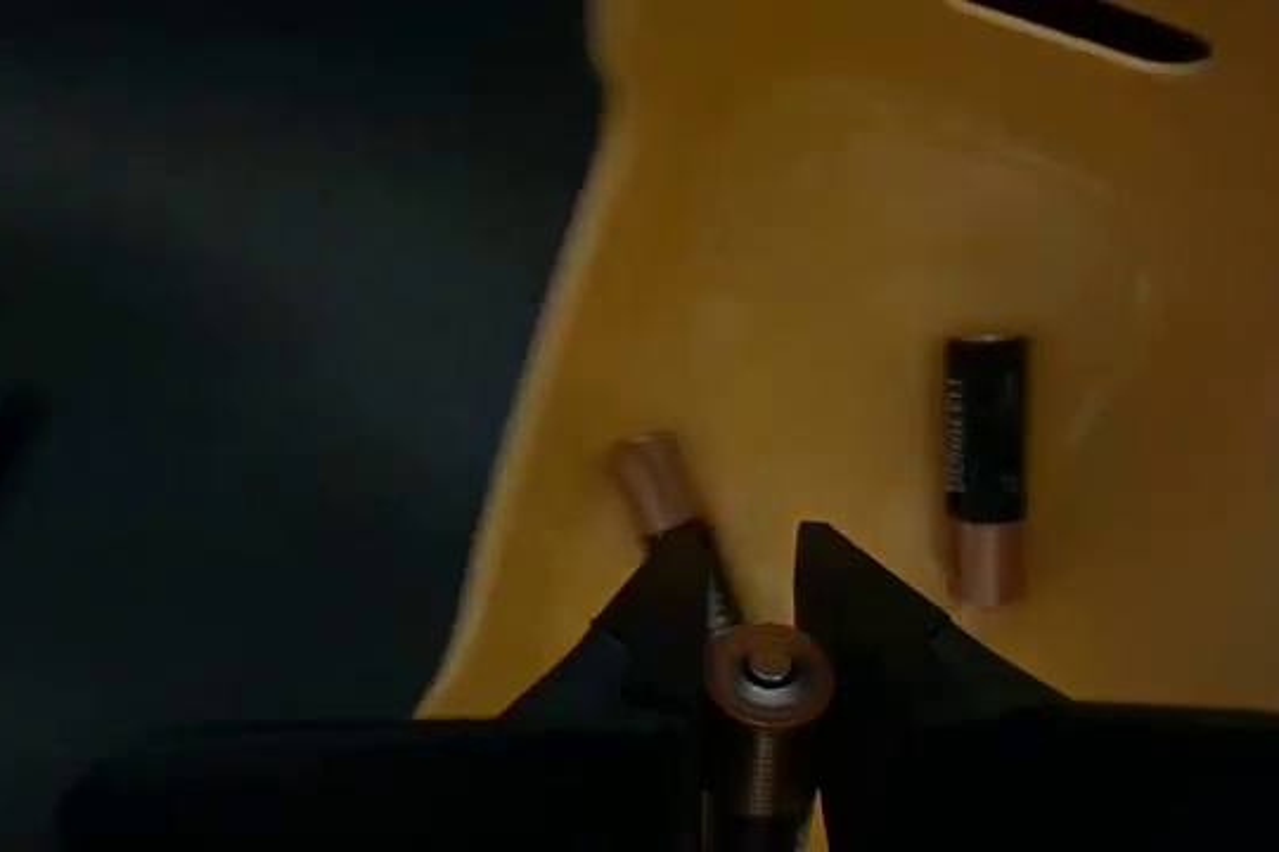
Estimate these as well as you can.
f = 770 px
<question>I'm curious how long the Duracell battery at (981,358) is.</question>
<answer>49 mm</answer>
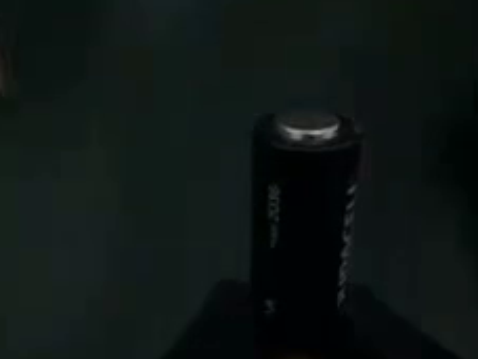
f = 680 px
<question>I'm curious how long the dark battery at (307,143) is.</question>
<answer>32 mm</answer>
